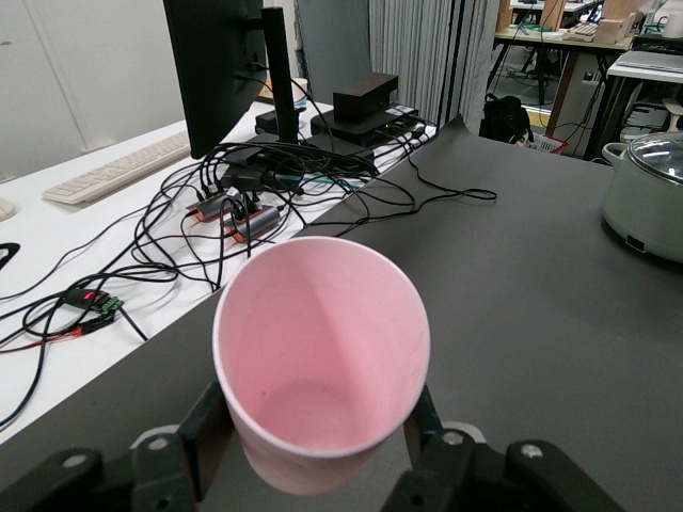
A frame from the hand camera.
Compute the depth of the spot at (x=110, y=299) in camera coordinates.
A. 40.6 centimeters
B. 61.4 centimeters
B.

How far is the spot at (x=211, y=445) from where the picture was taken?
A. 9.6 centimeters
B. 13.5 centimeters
B.

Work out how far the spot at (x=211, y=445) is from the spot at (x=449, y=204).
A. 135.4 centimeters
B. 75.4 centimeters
B.

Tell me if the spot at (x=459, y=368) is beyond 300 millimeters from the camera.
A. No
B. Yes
B.

